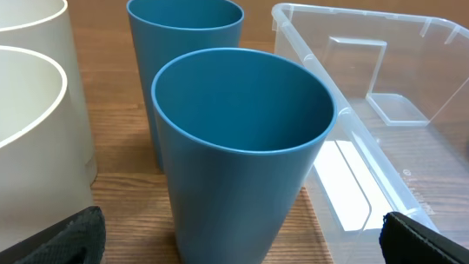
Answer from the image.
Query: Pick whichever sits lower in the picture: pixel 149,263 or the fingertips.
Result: Pixel 149,263 is lower in the picture.
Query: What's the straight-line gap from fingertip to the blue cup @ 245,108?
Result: The gap from the gripper tips to the blue cup @ 245,108 is around 11.2 cm.
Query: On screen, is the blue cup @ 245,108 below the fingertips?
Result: No.
